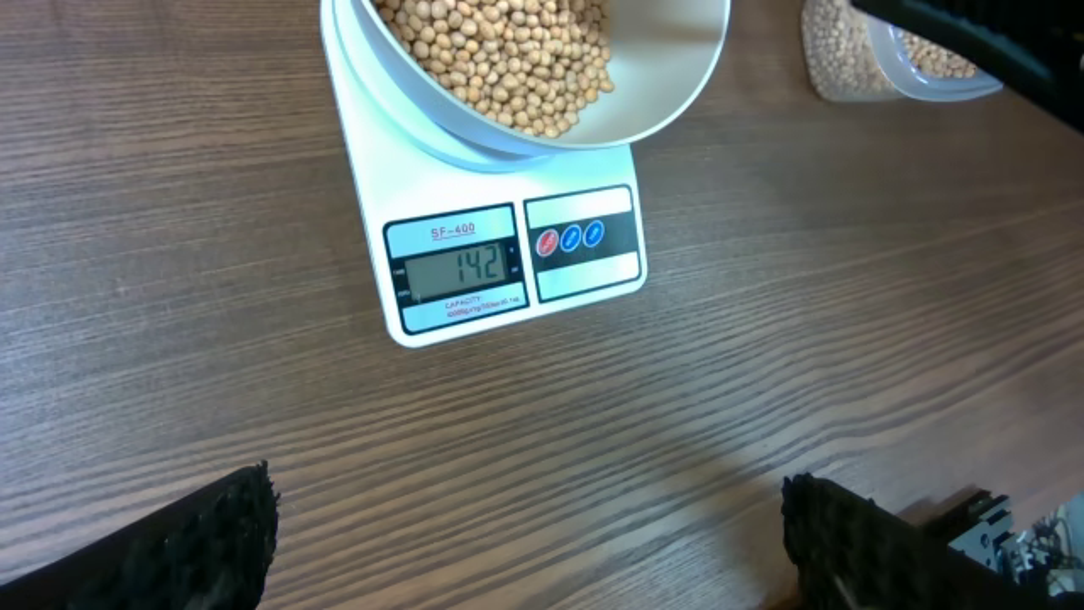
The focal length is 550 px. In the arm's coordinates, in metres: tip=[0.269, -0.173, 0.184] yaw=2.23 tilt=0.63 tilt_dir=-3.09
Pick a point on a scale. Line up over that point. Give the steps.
Scale: pixel (505, 231)
Where the gripper would land: (390, 391)
Error right in the image ≈ 0.053 m
Error up in the image ≈ 0.082 m
Image right, in the arm's axes = (cos(yaw), sin(yaw)) = (cos(2.23), sin(2.23)) = (-0.612, 0.790)
Image up, in the arm's axes = (-sin(yaw), cos(yaw)) = (-0.790, -0.612)
Move = error right × image right + error up × image up = 0.053 × (-0.612, 0.790) + 0.082 × (-0.790, -0.612) = (-0.097, -0.008) m
Goal = tip + move = (0.269, -0.173) + (-0.097, -0.008) = (0.172, -0.181) m
Distance to move = √((-0.097)² + (-0.008)²) = 0.097 m
Lined up to begin with (within 0.02 m)? 0.097 ≥ 0.02, so no
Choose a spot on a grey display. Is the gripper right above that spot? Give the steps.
Grey display: pixel (461, 270)
Where the gripper would land: (390, 391)
Error right in the image ≈ 0.032 m
Error up in the image ≈ 0.060 m
Image right, in the arm's axes = (cos(yaw), sin(yaw)) = (cos(2.23), sin(2.23)) = (-0.612, 0.790)
Image up, in the arm's axes = (-sin(yaw), cos(yaw)) = (-0.790, -0.612)
Move = error right × image right + error up × image up = 0.032 × (-0.612, 0.790) + 0.060 × (-0.790, -0.612) = (-0.067, -0.011) m
Goal = tip + move = (0.269, -0.173) + (-0.067, -0.011) = (0.202, -0.184) m
Distance to move = √((-0.067)² + (-0.011)²) = 0.068 m
Lined up (within 0.02 m)? 0.068 ≥ 0.02, so no
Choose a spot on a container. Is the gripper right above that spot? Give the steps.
Container: pixel (864, 70)
Where the gripper would land: (390, 391)
Error right in the image ≈ 0.294 m
Error up in the image ≈ 0.205 m
Image right, in the arm's axes = (cos(yaw), sin(yaw)) = (cos(2.23), sin(2.23)) = (-0.612, 0.790)
Image up, in the arm's axes = (-sin(yaw), cos(yaw)) = (-0.790, -0.612)
Move = error right × image right + error up × image up = 0.294 × (-0.612, 0.790) + 0.205 × (-0.790, -0.612) = (-0.342, 0.107) m
Goal = tip + move = (0.269, -0.173) + (-0.342, 0.107) = (-0.073, -0.066) m
Distance to move = √((-0.342)² + 0.107²) = 0.358 m
Lined up (within 0.02 m)? 0.358 ≥ 0.02, so no
